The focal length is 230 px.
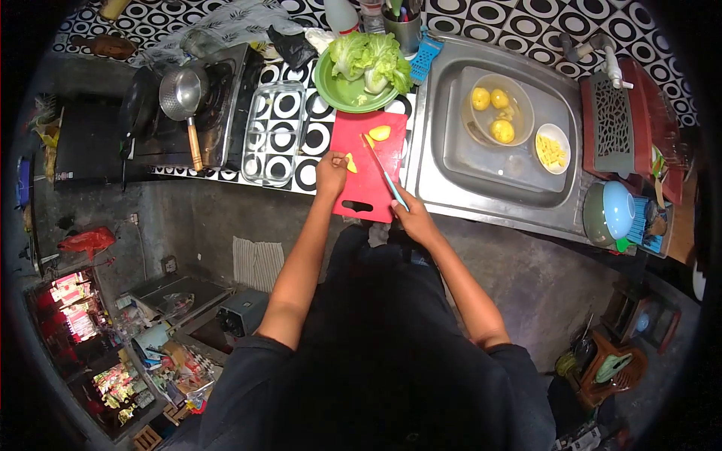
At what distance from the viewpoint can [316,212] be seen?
18.04 inches

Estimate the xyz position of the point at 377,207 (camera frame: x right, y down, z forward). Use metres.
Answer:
(0.046, -0.028, 0.581)

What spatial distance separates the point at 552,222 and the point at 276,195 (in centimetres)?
152.0

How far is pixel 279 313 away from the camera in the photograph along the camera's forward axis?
0.32m

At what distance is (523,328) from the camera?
4.421 ft

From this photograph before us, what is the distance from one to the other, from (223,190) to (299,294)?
5.093ft

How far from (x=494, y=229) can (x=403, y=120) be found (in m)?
1.13

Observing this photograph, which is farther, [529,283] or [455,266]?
[529,283]

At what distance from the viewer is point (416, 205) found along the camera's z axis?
0.45 m

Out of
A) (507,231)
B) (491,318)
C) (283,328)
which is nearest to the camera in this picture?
(283,328)

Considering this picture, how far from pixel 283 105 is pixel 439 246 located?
0.55m

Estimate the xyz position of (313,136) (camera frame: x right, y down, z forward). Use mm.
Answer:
(-123, -220, 584)

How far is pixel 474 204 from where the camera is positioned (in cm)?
53.6

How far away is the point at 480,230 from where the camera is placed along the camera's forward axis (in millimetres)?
1323

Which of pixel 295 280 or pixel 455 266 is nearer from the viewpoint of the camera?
pixel 295 280

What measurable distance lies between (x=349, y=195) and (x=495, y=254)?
3.994 ft

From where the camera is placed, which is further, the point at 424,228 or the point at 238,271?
the point at 238,271

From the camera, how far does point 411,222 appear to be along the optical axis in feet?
1.45

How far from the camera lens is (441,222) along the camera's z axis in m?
1.34

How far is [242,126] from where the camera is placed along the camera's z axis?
1.906ft

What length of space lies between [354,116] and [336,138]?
2.87 inches

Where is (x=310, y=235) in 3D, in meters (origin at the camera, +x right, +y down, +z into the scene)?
(-0.093, 0.032, 0.434)

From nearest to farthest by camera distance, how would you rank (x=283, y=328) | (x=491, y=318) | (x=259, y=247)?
(x=283, y=328) < (x=491, y=318) < (x=259, y=247)
